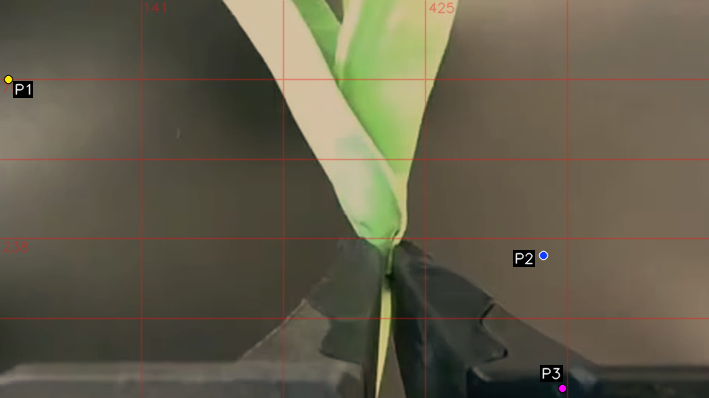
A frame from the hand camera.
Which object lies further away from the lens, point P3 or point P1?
Point P1
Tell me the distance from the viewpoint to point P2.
Roughly 0.184 metres
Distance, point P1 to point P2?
Roughly 0.179 metres
